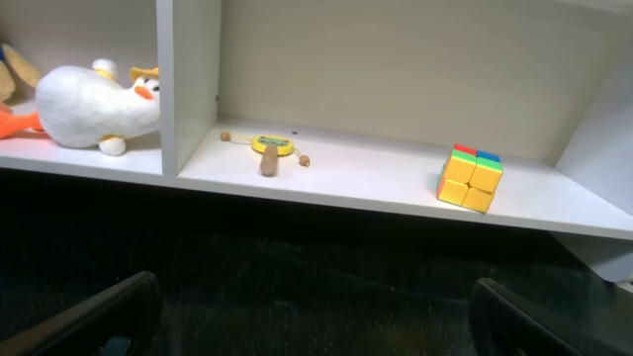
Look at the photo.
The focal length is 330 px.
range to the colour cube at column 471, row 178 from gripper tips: 268mm.
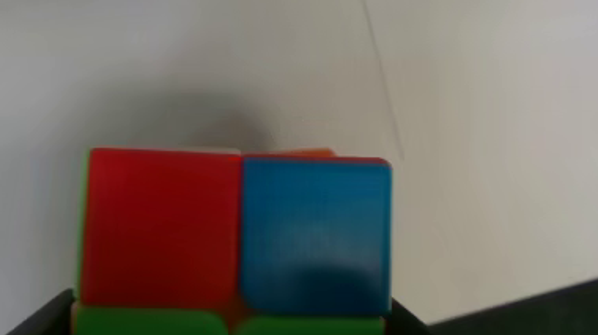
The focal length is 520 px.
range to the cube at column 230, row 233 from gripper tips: 18mm.
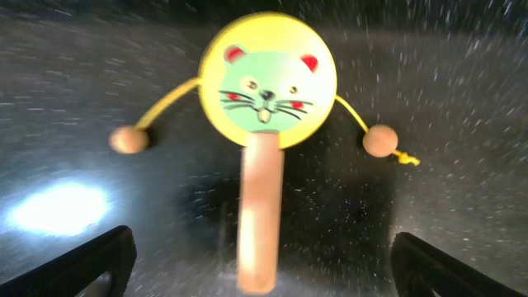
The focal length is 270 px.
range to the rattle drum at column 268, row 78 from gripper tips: 55mm.
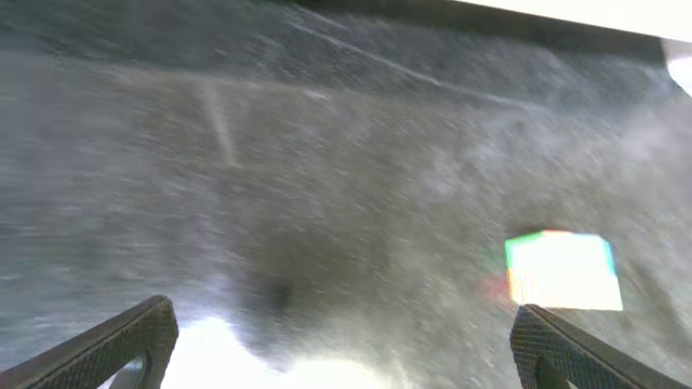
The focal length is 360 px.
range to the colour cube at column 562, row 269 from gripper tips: 271mm.
